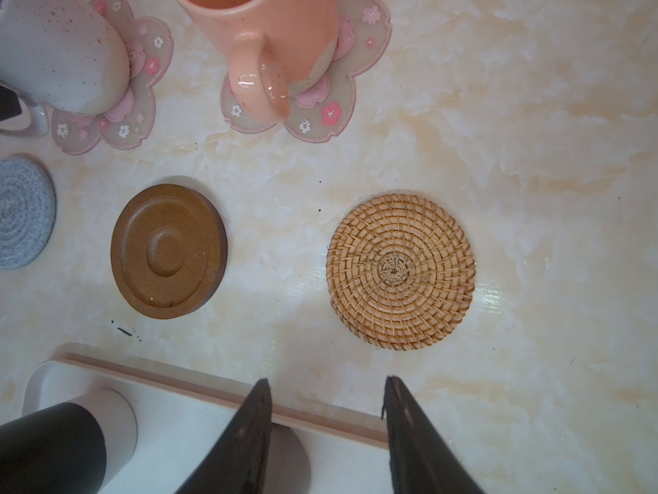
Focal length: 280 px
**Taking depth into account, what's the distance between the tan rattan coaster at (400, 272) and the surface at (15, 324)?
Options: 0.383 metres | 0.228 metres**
0.383 metres

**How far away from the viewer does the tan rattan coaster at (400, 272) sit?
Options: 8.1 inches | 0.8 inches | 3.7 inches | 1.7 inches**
8.1 inches

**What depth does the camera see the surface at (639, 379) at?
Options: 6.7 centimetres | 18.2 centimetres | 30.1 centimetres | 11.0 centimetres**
18.2 centimetres

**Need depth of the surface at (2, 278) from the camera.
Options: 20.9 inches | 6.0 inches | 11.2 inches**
11.2 inches

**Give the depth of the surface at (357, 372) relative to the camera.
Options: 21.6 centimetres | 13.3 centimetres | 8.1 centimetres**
21.6 centimetres

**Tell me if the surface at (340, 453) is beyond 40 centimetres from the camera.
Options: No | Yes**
No

